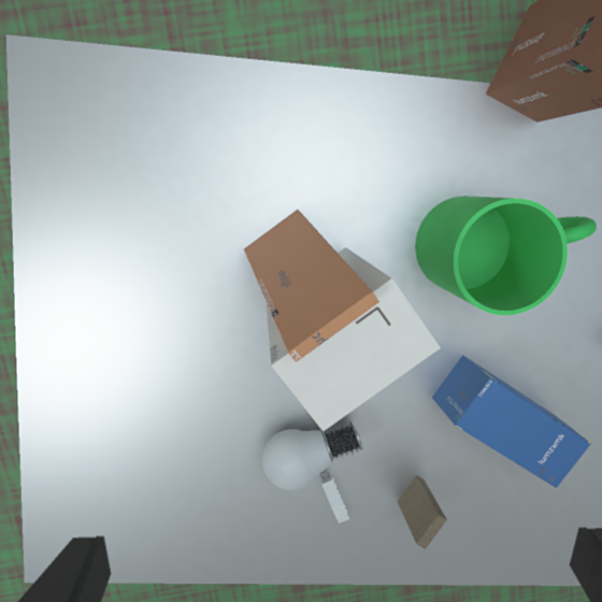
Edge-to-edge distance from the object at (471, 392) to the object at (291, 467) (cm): 7
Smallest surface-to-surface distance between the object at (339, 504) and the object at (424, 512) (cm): 4
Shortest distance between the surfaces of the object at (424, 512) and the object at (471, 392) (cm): 6
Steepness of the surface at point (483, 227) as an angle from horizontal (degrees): 0
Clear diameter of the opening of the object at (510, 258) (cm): 7
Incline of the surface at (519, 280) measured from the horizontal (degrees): 90
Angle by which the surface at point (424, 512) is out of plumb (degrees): 0
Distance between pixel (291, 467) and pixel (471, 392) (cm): 14
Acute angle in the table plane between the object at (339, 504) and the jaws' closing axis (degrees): 69
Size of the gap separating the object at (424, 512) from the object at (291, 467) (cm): 6
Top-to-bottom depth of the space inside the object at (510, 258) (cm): 7
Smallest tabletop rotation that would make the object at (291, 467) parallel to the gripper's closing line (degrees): 18
